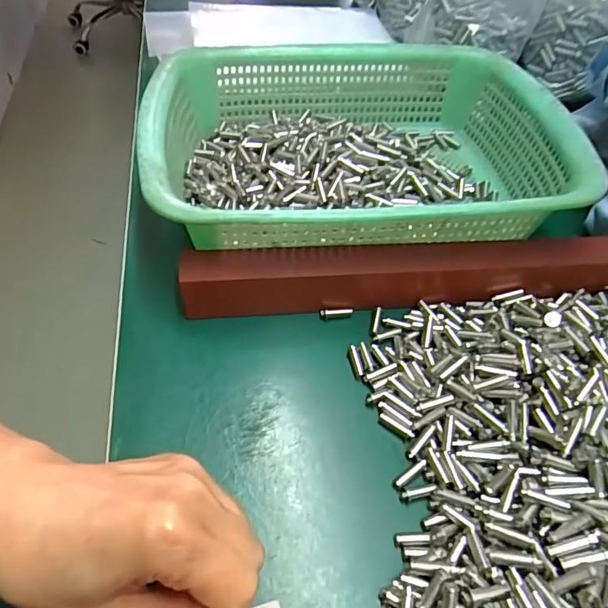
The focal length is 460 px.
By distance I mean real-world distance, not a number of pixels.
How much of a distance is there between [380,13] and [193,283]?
50.2cm

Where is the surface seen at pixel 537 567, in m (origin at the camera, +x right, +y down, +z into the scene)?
(0.099, 0.112, 0.197)

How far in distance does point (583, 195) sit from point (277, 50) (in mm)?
268

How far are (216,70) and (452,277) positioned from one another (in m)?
0.26

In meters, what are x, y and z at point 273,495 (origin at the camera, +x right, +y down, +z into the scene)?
(-0.015, 0.097, 0.233)

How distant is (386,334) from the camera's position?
0.30 meters

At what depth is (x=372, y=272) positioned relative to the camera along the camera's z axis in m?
0.29

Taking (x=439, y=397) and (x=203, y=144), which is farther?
(x=203, y=144)

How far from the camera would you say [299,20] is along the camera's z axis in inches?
22.08

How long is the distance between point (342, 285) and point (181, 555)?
6.93 inches

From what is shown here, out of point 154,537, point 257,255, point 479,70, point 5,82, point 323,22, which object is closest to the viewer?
point 154,537

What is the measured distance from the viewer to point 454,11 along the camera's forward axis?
0.46m

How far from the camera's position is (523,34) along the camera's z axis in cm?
47.0

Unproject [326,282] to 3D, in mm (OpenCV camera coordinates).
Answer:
(14, -13, 284)

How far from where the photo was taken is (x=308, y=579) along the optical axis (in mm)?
211

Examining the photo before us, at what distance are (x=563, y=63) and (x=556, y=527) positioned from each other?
46.5 cm

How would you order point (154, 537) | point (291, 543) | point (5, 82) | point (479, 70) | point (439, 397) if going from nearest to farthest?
point (154, 537) < point (291, 543) < point (439, 397) < point (479, 70) < point (5, 82)

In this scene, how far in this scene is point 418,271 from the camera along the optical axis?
0.29m

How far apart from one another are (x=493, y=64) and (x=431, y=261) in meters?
0.21

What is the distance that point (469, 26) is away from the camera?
448 millimetres

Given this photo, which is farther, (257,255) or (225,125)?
(225,125)

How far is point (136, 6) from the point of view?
7.615 ft

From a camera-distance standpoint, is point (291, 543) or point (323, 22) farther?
point (323, 22)
